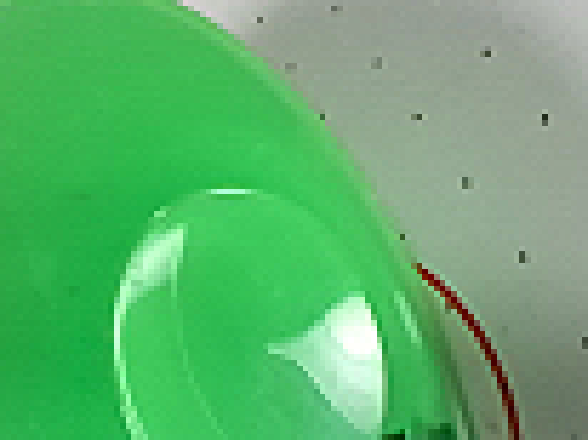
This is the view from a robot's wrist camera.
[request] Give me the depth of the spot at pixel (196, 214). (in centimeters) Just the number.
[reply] 17.8
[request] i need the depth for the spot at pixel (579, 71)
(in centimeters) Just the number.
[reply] 12.4
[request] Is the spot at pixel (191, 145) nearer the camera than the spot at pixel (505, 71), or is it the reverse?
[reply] spot at pixel (505, 71)
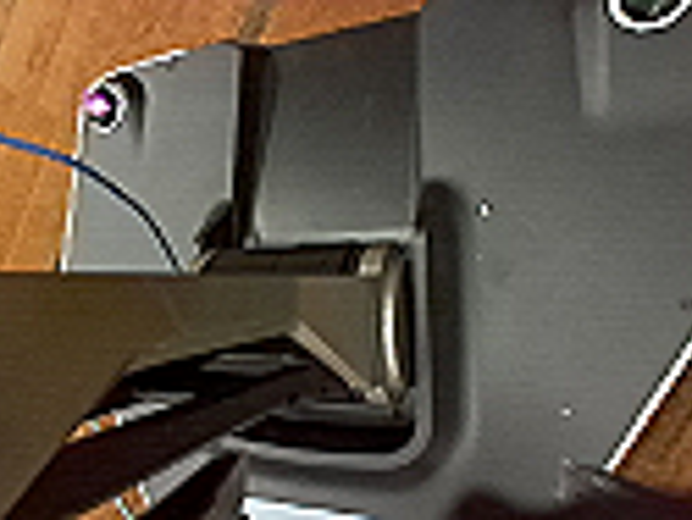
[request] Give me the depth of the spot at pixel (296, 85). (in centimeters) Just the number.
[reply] 52.1
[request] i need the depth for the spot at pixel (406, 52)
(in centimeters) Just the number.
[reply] 46.4
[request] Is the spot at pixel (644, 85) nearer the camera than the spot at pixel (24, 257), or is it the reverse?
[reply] spot at pixel (644, 85)
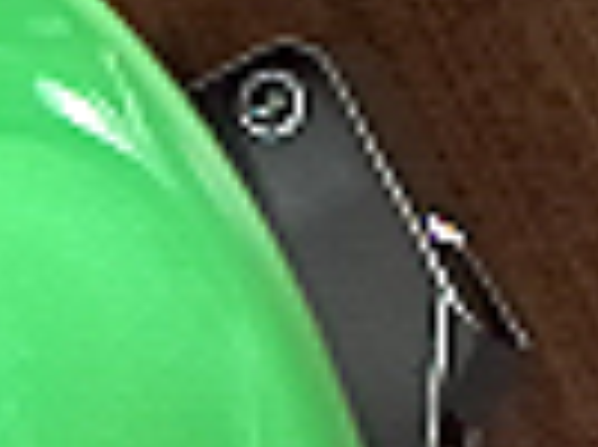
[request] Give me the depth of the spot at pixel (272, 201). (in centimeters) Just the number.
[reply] 64.5
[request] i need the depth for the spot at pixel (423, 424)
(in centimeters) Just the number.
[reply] 59.3
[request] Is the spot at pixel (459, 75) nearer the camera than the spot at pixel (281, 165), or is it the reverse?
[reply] spot at pixel (281, 165)
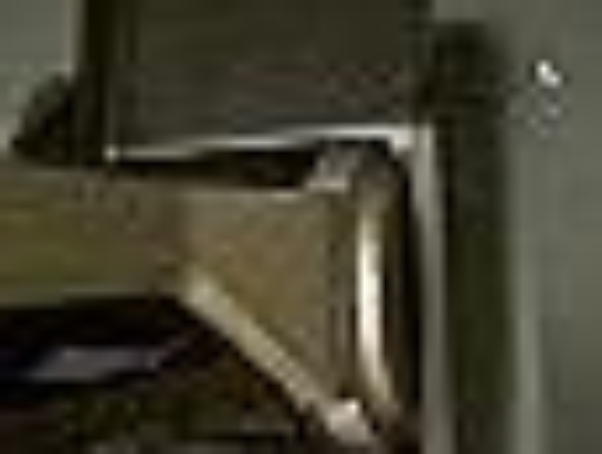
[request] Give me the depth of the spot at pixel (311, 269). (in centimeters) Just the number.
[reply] 32.0
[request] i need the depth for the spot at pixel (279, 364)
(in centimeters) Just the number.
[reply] 30.8
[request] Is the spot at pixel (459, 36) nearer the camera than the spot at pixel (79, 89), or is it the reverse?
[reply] spot at pixel (459, 36)
